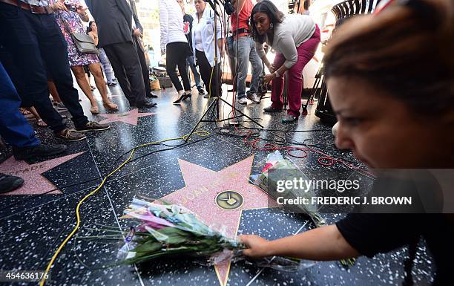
Query: What's the distance from my viewpoint to the pink trousers?
[A] 7.81 m
[B] 1.03 m
[C] 3.97 m
[D] 2.02 m
Result: [D] 2.02 m
Query: How much farther from the camera is the pink terrazzo star at pixel column 124, row 117 than the bouquet of flowers at pixel column 170, row 234?
[A] 5.40 m
[B] 2.83 m
[C] 1.48 m
Result: [C] 1.48 m
Query: I need to know: is the brown leather shoe at pixel column 92, row 127 over 0.9 m from the camera?
[A] No
[B] Yes
Result: [B] Yes
